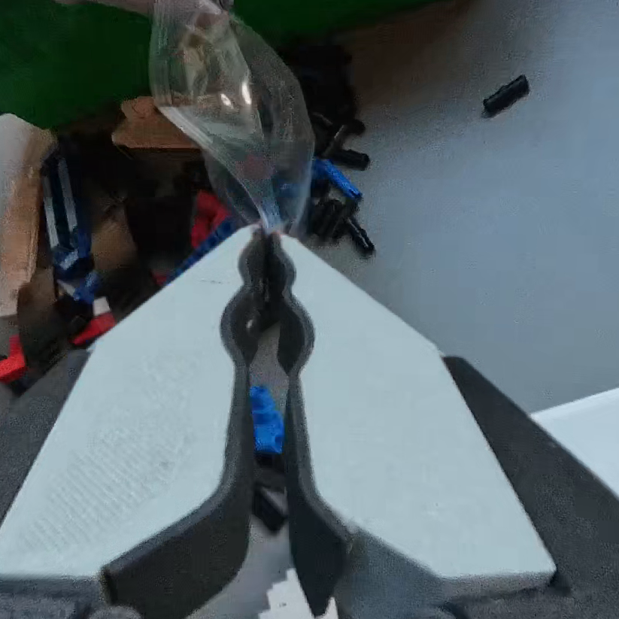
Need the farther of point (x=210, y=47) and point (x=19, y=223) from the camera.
Point (x=19, y=223).
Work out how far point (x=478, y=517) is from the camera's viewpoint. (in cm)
7.3 cm.
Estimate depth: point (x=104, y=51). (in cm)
27.9 cm.
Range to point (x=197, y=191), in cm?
28.4 cm.
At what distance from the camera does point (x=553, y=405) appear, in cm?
18.9 cm.
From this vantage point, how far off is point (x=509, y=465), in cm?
8.0 cm.
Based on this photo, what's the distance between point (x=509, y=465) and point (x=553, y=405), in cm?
11.9 cm.
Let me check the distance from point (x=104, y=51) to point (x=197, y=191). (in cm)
8.0 cm.
